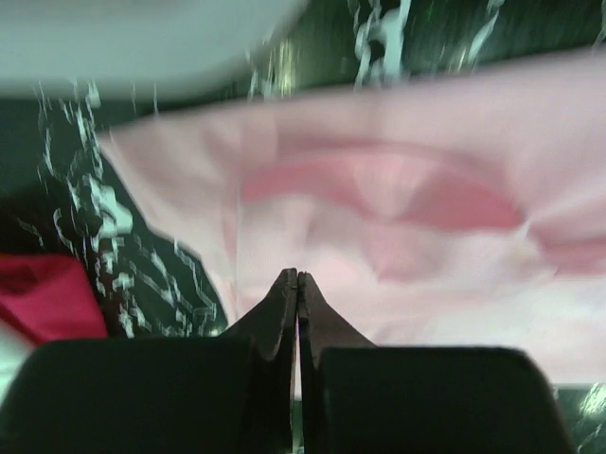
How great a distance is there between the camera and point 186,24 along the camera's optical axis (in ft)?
0.541

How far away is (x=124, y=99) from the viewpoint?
19.1 centimetres

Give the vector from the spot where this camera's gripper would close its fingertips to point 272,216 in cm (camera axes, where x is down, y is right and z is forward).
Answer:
(-2.6, -1.3, 1.8)

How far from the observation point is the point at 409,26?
5.89 inches

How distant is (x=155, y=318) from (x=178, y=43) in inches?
8.07

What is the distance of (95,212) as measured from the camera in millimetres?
238

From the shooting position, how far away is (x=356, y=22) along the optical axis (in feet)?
0.500

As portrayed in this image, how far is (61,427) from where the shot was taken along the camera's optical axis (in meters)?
0.029

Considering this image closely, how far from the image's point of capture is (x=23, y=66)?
191 mm

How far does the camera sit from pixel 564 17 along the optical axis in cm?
13.9

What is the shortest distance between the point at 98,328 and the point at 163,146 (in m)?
0.195

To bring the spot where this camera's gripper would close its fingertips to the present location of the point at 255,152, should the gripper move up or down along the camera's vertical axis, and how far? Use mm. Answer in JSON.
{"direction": "up", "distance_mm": 58}

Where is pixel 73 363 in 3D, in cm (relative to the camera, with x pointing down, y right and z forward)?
(1.2, -2.1, 3.3)

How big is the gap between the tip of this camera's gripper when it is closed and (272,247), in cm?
3.1

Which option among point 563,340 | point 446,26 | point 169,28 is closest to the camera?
point 446,26

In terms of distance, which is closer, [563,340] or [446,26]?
[446,26]

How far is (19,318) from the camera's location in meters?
0.250

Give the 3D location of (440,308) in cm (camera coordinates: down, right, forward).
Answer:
(4.6, 8.0, 21.5)

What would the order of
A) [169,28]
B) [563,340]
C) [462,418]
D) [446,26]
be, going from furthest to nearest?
[563,340], [169,28], [446,26], [462,418]

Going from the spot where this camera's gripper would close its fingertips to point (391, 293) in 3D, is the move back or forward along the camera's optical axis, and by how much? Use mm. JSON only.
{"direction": "forward", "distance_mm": 53}

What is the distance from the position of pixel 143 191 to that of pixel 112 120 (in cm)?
5.0

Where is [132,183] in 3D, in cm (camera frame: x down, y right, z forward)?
(-2.3, -8.5, 18.1)

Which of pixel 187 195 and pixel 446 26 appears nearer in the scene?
pixel 446 26

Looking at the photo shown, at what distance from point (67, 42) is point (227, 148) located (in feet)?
0.310

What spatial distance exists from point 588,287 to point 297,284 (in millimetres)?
163

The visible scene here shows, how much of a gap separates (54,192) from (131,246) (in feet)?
0.189
